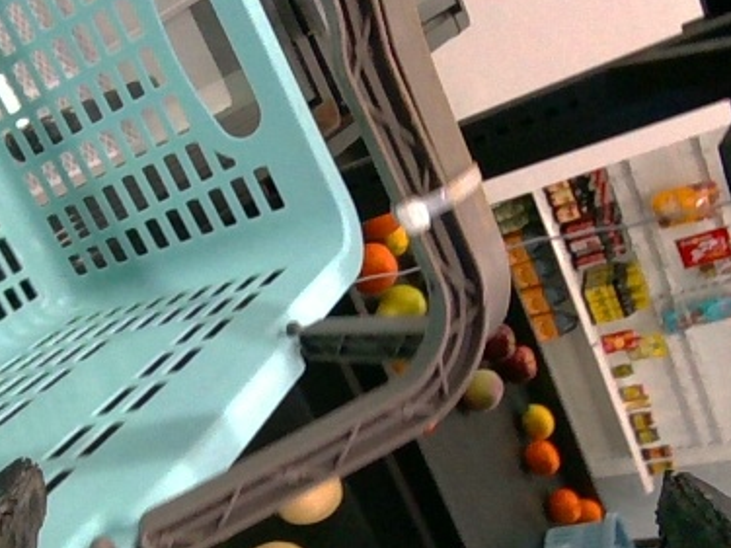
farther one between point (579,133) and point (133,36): Point (579,133)
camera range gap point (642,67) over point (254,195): 0.326 metres
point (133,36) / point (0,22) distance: 0.082 metres
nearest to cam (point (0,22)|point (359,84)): Point (359,84)
